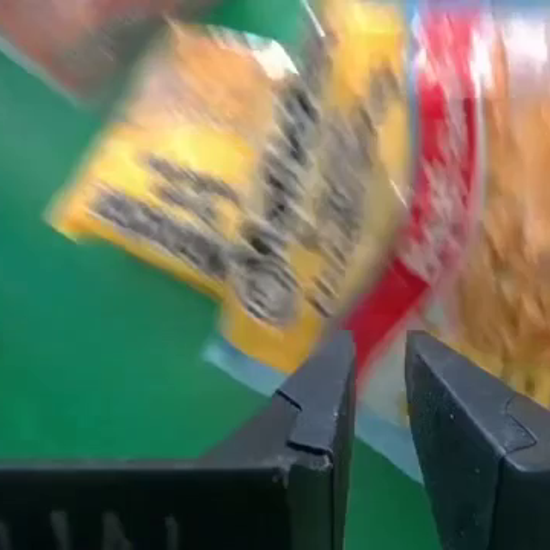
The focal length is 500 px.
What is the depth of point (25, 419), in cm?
22.6
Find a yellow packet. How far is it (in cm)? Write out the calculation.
Pixel: (156, 193)
Edges: (136, 253), (225, 31)
Size in pixels = sqrt((225 - 136)^2 + (253 - 31)^2) = 239 px
Real size: about 10.6 cm
Distance from the camera = focal length * real size / size in pixels = 500 * 10.6 / 239 = 22.2 cm
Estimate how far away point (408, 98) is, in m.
0.124
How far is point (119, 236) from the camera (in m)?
0.211
